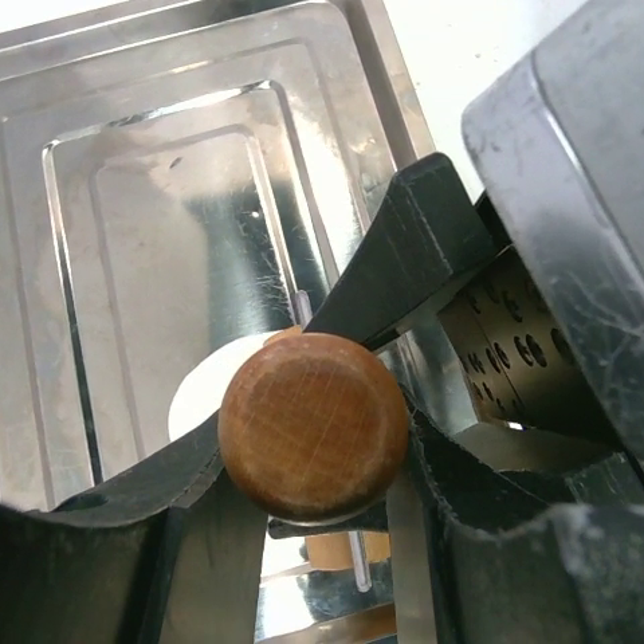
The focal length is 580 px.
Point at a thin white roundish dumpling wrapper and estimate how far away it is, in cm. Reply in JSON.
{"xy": [199, 399], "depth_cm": 27.0}
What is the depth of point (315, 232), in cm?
28.8
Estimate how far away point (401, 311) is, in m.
0.12
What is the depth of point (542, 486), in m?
0.10
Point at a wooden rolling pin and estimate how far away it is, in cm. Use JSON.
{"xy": [313, 425], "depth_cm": 8.7}
